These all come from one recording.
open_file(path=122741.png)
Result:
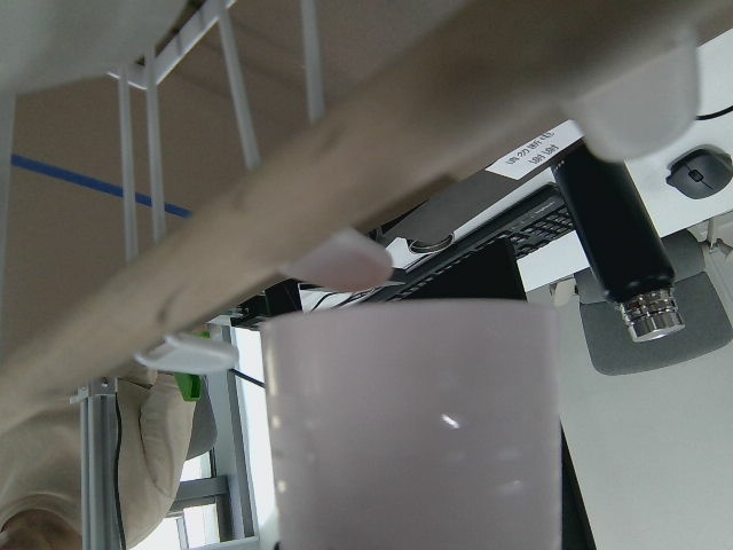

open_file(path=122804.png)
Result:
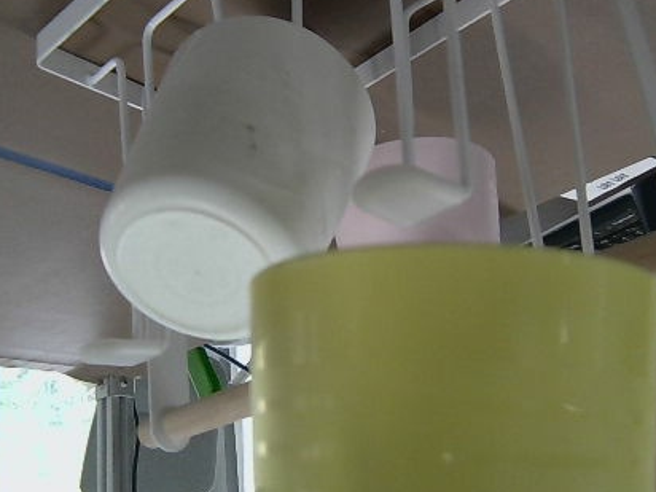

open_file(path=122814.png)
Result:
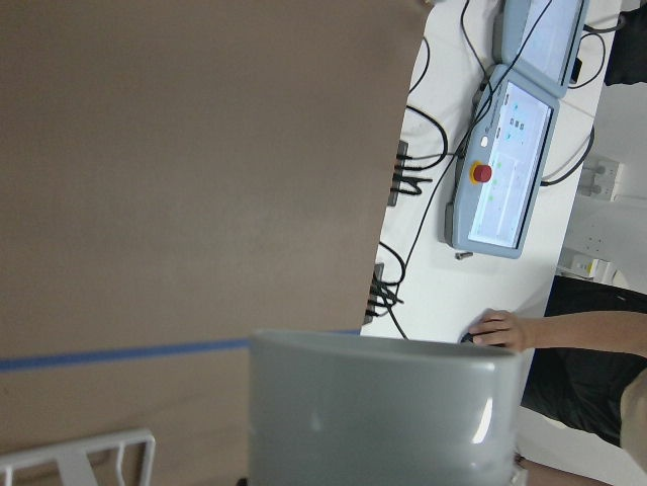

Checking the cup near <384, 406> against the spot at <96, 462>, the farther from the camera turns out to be the spot at <96, 462>.
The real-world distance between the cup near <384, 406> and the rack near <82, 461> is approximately 32.2 centimeters.
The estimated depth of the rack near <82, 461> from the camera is 34.9 centimeters.
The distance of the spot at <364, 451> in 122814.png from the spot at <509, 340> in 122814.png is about 82.7 centimeters.
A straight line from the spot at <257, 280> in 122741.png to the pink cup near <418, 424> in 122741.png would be 5.5 centimeters long.
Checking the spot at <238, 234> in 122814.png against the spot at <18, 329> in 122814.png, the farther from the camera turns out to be the spot at <238, 234> in 122814.png.
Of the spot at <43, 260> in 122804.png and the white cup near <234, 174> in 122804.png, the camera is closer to the white cup near <234, 174> in 122804.png.
